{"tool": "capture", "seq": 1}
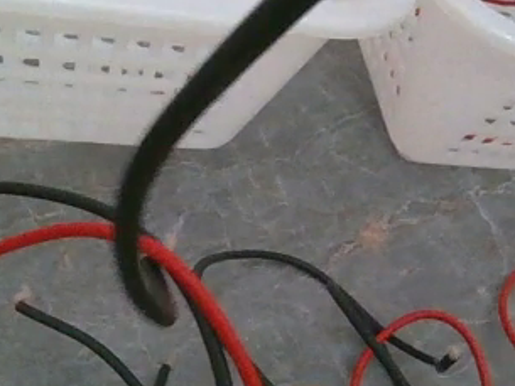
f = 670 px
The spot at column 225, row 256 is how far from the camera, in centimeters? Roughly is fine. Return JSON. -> {"estimate_cm": 25}
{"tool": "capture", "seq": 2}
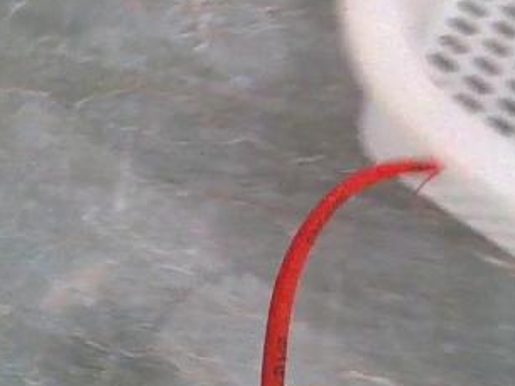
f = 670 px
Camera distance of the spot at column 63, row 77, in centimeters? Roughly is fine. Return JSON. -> {"estimate_cm": 22}
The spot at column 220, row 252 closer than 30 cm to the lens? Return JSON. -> {"estimate": true}
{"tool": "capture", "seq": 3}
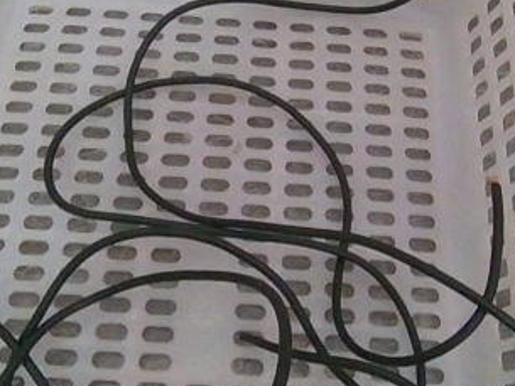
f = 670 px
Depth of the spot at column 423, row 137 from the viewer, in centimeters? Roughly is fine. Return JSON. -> {"estimate_cm": 26}
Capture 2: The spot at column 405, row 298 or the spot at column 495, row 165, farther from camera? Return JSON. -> {"estimate": "spot at column 405, row 298"}
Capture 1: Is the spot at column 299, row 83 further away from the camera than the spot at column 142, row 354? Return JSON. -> {"estimate": true}
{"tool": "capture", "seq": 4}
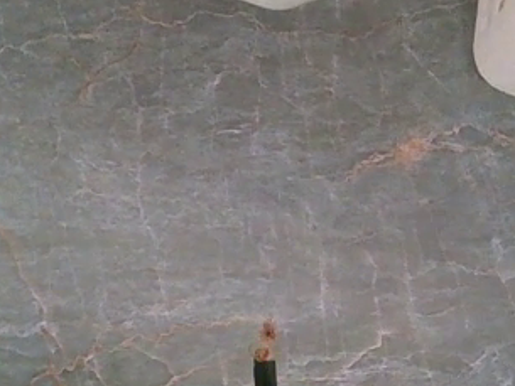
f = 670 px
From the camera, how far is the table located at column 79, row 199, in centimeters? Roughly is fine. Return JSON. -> {"estimate_cm": 22}
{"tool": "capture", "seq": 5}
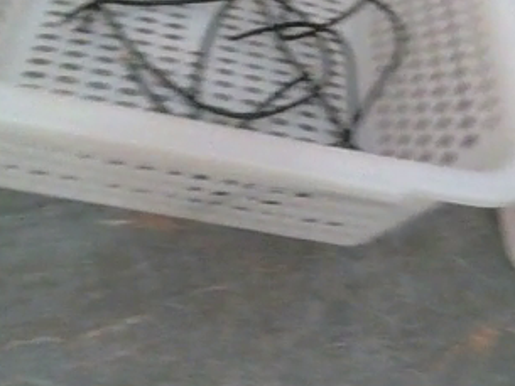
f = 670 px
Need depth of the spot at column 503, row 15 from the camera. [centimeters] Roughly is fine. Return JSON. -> {"estimate_cm": 29}
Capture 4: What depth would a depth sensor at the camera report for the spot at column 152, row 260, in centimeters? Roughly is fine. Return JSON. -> {"estimate_cm": 22}
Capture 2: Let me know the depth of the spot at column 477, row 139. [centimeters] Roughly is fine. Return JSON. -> {"estimate_cm": 13}
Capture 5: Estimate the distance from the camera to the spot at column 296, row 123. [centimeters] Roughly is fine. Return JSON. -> {"estimate_cm": 36}
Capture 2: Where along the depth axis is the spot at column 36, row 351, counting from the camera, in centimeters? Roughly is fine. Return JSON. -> {"estimate_cm": 20}
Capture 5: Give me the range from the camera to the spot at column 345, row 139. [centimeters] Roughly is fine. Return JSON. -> {"estimate_cm": 35}
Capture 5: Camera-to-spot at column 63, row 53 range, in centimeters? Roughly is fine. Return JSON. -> {"estimate_cm": 35}
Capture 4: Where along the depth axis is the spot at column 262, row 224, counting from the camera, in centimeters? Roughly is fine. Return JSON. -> {"estimate_cm": 24}
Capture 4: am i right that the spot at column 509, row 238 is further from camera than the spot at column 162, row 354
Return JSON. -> {"estimate": true}
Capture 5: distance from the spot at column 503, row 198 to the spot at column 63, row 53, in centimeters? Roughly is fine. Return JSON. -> {"estimate_cm": 23}
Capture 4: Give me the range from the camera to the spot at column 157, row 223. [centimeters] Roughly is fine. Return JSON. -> {"estimate_cm": 22}
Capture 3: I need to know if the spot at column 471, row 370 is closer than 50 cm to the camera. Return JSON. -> {"estimate": true}
